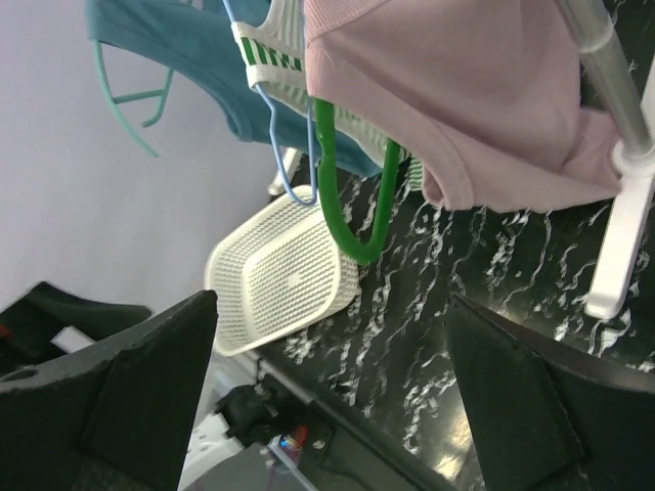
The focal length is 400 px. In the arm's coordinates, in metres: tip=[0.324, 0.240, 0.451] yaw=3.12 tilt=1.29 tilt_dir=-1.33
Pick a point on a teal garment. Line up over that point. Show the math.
Teal garment: pixel (189, 40)
Where the gripper would land: (578, 353)
Offset right in the picture ≈ -0.247 m
Offset up in the picture ≈ 0.330 m
Picture right, in the arm's axes = (cos(yaw), sin(yaw)) = (cos(3.12), sin(3.12)) = (-1.000, 0.022)
Picture up, in the arm's axes = (-sin(yaw), cos(yaw)) = (-0.022, -1.000)
Move = offset right × picture right + offset up × picture up = -0.247 × (-1.000, 0.022) + 0.330 × (-0.022, -1.000) = (0.240, -0.335) m
New position = tip + move = (0.324, 0.240) + (0.240, -0.335) = (0.564, -0.095) m
Distance to move = √(0.240² + (-0.335)²) = 0.412 m
Lined up to begin with (within 0.02 m)? 0.412 ≥ 0.02, so no
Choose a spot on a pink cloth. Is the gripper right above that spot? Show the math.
Pink cloth: pixel (469, 82)
Where the gripper would land: (578, 353)
Offset right in the picture ≈ 0.016 m (measured parallel to the ground, though from here the point appears left of the landing spot)
Offset up in the picture ≈ 0.180 m
Picture right, in the arm's axes = (cos(yaw), sin(yaw)) = (cos(3.12), sin(3.12)) = (-1.000, 0.022)
Picture up, in the arm's axes = (-sin(yaw), cos(yaw)) = (-0.022, -1.000)
Move = offset right × picture right + offset up × picture up = 0.016 × (-1.000, 0.022) + 0.180 × (-0.022, -1.000) = (-0.020, -0.180) m
New position = tip + move = (0.324, 0.240) + (-0.020, -0.180) = (0.304, 0.060) m
Distance to move = √((-0.020)² + (-0.180)²) = 0.181 m
Lined up (within 0.02 m)? 0.181 ≥ 0.02, so no
